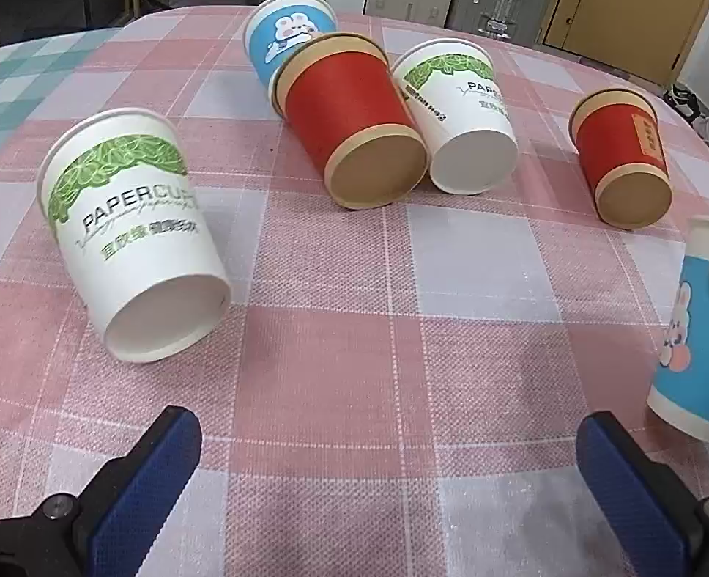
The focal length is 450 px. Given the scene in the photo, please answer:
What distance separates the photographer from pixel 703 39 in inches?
74.74

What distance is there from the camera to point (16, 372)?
155 mm

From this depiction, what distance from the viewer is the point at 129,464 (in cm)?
8.4

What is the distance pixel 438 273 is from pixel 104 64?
35.3 centimetres

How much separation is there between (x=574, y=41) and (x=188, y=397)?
2677mm

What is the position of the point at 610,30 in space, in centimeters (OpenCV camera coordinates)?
(142.7, -147.5, 196.2)

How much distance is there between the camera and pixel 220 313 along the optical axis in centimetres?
17.3

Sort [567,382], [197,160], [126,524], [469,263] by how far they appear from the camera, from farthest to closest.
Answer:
[197,160], [469,263], [567,382], [126,524]

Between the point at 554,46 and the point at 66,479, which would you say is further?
the point at 554,46

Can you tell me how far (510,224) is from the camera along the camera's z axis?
253 millimetres

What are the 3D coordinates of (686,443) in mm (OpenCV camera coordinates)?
(165, 79, 172)

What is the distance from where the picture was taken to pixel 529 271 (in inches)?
9.09

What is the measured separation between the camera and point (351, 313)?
200 mm

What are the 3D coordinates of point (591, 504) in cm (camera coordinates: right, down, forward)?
(9.6, 9.0, 15.3)

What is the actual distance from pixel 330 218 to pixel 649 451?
198mm

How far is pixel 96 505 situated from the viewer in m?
0.069

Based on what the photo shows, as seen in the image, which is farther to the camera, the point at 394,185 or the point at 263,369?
the point at 394,185

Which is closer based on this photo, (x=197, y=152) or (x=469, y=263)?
(x=469, y=263)

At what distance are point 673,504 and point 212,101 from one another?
33.7cm

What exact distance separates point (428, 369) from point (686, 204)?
30.7cm

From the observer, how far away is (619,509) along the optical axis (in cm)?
8.0

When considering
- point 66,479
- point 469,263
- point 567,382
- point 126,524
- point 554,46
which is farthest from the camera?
point 554,46

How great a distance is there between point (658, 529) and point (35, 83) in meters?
0.733
